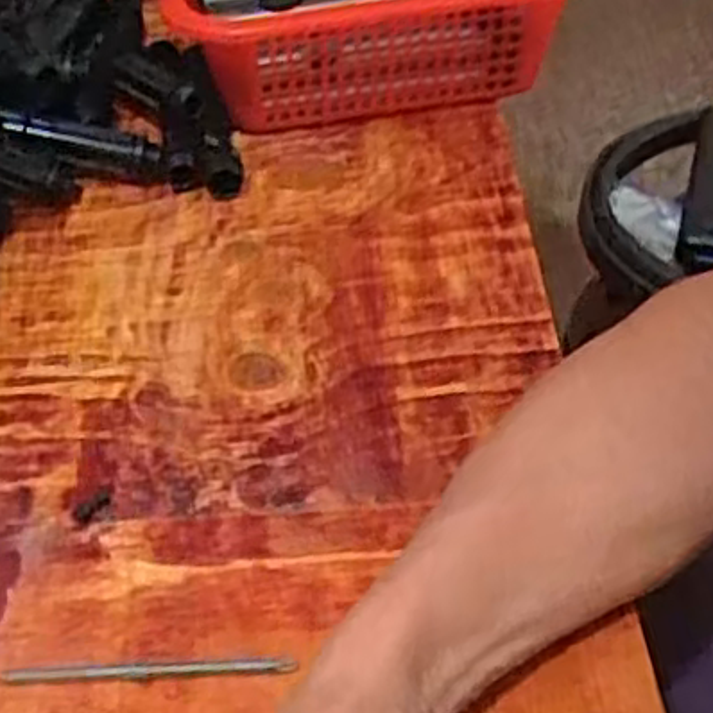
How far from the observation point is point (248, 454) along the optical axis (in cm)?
50.3

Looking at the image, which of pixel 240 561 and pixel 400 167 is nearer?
pixel 240 561

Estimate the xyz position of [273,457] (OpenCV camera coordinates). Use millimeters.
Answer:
(-38, 46, 500)

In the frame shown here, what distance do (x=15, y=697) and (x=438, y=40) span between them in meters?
0.421

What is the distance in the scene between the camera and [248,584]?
45.2 centimetres

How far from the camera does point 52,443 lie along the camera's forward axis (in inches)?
20.21

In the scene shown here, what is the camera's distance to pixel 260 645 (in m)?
0.431

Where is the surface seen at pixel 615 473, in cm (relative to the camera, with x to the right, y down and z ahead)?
(9.4, 4.2, 41.0)

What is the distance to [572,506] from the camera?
1.321 feet

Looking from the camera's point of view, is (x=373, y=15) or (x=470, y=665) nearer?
(x=470, y=665)

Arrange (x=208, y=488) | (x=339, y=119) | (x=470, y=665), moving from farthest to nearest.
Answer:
(x=339, y=119) > (x=208, y=488) > (x=470, y=665)

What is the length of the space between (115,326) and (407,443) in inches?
6.58

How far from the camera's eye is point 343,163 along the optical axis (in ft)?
2.140

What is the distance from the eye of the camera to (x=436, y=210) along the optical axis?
2.030ft

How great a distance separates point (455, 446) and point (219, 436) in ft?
0.354

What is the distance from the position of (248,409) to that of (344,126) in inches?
9.04

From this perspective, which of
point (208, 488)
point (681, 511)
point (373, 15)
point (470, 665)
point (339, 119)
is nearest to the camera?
point (470, 665)

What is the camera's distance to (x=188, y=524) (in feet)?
1.559

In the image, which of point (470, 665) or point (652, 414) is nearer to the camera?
point (470, 665)

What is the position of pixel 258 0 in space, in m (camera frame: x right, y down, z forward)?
(-0.056, -0.205, 0.630)

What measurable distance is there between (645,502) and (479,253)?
21.0 cm

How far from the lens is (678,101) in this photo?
1.773 meters

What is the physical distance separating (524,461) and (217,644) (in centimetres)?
13.8
